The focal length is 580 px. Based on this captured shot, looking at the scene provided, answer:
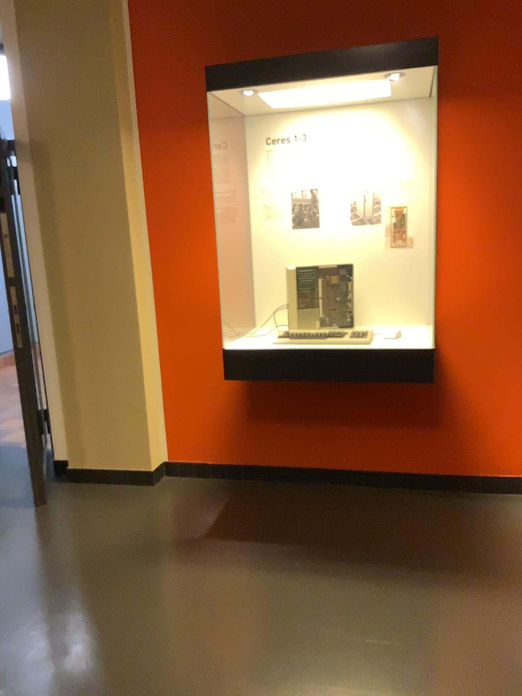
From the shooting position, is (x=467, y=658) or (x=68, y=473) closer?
(x=467, y=658)

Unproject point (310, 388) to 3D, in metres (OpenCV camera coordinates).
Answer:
(0.27, 0.26, 3.16)

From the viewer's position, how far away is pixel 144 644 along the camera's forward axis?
2023mm

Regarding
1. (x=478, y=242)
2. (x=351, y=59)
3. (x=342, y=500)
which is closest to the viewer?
(x=351, y=59)

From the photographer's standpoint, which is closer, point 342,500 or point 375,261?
point 375,261

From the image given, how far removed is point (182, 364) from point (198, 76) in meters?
1.55

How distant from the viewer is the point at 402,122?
2691 millimetres

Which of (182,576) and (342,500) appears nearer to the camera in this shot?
(182,576)

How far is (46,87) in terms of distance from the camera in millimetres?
3080

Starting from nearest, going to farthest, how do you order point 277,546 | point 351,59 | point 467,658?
point 467,658
point 351,59
point 277,546

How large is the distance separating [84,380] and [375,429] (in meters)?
1.68

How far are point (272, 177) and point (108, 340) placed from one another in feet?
4.18

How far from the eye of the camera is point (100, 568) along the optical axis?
2.50 meters

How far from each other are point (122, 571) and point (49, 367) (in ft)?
4.91

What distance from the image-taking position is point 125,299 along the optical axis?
3.21 m

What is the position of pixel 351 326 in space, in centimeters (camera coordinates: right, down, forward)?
(40, -6, 253)

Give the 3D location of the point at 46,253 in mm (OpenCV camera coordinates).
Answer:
(-1235, -506, 3352)

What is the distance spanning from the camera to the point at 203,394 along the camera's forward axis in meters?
3.34

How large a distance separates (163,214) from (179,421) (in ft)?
3.91

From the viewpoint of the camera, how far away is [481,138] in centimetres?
275

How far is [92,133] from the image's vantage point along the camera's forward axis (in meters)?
3.06

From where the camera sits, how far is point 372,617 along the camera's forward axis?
6.86 ft

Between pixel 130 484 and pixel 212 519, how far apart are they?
713mm
